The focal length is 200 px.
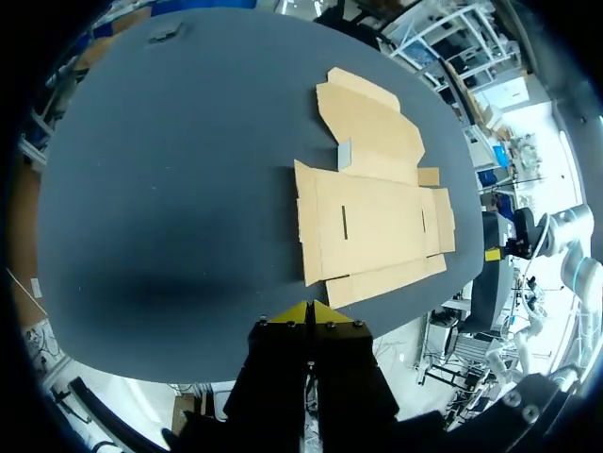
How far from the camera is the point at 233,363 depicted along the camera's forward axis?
181mm

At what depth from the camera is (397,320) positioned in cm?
29.6

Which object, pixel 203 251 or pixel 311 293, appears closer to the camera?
pixel 203 251

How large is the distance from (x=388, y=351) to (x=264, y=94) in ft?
5.646

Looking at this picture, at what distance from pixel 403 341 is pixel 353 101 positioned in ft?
5.751

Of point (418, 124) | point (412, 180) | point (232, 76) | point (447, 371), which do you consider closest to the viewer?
point (232, 76)

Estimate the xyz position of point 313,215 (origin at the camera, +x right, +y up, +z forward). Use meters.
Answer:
(0.004, 0.021, 0.229)

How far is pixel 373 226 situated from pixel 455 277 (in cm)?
34.0

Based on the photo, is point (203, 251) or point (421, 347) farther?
point (421, 347)

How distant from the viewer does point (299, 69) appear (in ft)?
0.813

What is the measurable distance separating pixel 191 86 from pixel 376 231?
13.39 inches

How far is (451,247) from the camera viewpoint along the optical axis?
0.346 m

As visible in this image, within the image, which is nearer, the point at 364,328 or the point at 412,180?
the point at 364,328

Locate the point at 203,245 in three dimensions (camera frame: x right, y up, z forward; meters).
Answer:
(-0.109, -0.013, 0.182)

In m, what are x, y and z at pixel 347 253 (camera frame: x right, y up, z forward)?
(0.049, -0.026, 0.258)

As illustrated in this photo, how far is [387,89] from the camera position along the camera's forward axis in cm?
34.7

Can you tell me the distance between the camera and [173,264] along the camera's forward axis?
0.545 feet

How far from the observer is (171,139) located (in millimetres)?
167

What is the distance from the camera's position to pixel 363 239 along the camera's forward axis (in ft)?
0.891

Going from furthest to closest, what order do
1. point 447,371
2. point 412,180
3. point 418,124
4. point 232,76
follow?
point 447,371 → point 418,124 → point 412,180 → point 232,76

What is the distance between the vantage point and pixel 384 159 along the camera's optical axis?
30.6 cm

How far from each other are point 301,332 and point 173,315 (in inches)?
6.60

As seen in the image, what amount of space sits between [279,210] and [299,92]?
0.188m
